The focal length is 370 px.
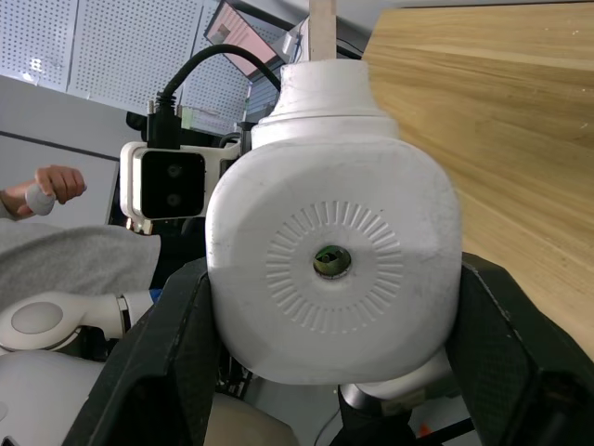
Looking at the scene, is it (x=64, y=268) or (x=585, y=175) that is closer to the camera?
(x=585, y=175)

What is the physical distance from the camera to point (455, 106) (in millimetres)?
418

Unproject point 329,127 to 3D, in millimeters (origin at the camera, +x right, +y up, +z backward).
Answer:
(7, 21, -78)

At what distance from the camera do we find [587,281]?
0.274 meters

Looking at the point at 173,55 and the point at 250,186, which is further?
the point at 173,55

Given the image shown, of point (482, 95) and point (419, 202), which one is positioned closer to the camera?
point (419, 202)

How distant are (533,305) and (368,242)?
0.107ft

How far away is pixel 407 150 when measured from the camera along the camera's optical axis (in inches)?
2.95

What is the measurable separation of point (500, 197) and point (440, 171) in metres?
0.320

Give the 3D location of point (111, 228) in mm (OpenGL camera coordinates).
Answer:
(-426, -12, -819)

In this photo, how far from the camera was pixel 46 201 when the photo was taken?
0.811 meters

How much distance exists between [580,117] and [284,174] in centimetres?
33.8

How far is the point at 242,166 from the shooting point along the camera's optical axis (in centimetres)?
7.7

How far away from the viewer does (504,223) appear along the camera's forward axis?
13.38 inches

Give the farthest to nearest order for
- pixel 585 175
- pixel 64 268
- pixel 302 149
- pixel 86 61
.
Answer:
pixel 86 61
pixel 64 268
pixel 585 175
pixel 302 149

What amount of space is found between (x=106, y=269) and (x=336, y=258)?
811 mm

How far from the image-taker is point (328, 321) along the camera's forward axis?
0.263 ft

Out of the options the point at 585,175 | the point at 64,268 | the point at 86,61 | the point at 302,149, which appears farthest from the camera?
the point at 86,61

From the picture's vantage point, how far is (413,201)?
2.94 inches

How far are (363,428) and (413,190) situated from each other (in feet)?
1.247

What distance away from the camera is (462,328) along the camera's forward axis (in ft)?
0.262

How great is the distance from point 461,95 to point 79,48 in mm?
1137

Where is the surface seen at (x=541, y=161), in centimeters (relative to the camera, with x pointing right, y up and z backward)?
(22.0, 5.5, -31.9)
